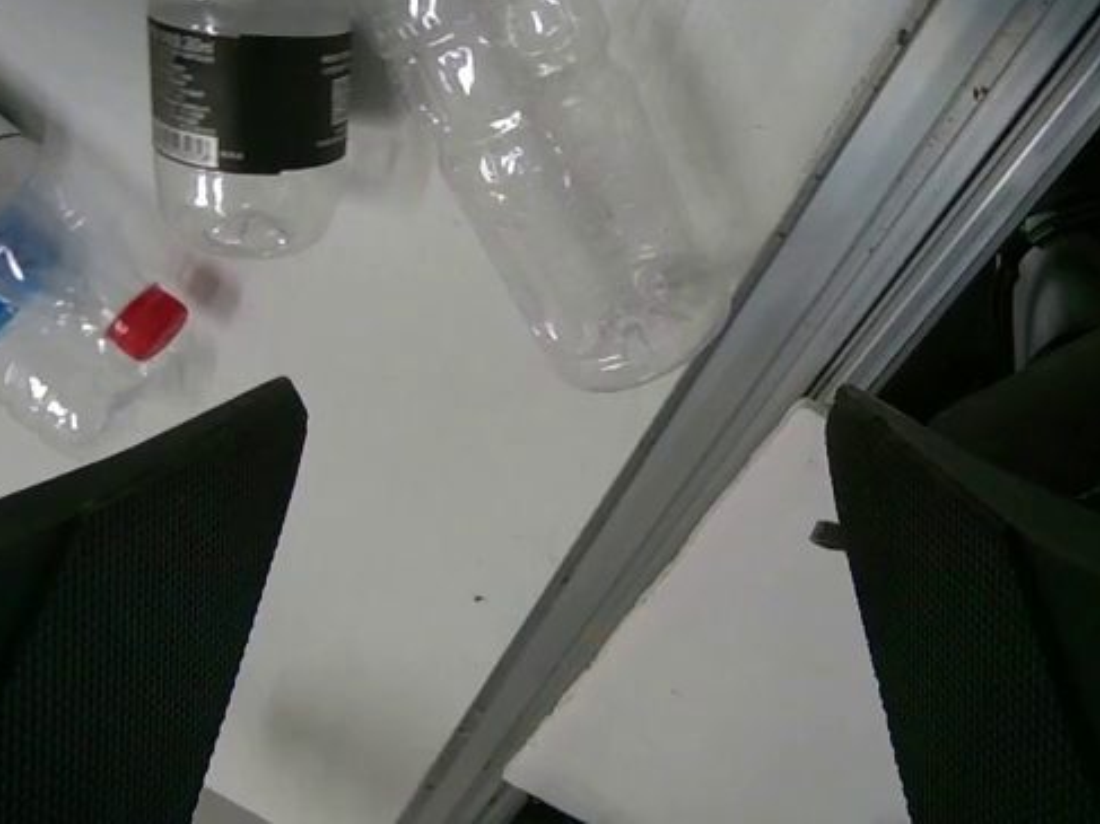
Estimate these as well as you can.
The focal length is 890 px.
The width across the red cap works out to 3 centimetres.
